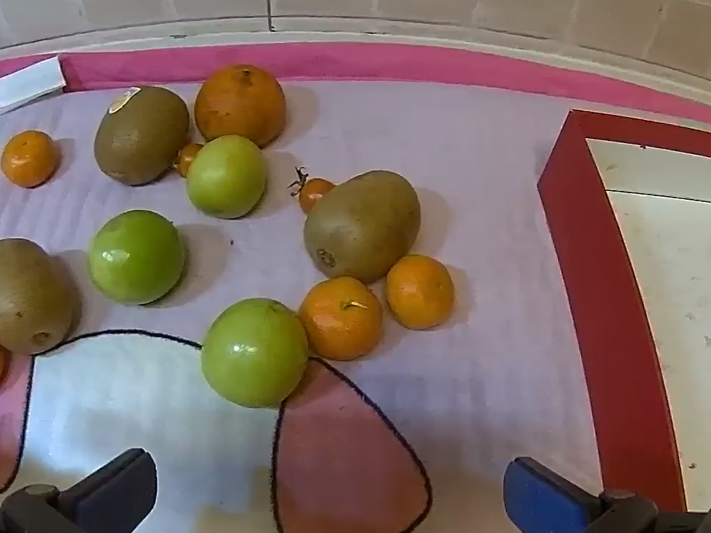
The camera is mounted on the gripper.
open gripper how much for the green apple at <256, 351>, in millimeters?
48 millimeters.
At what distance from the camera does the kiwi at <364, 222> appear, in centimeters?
27.0 centimeters.
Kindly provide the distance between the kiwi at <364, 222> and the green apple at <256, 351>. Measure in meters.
0.085 meters.
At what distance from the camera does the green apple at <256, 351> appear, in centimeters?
24.2 centimeters.
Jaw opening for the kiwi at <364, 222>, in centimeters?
6.7 centimeters.
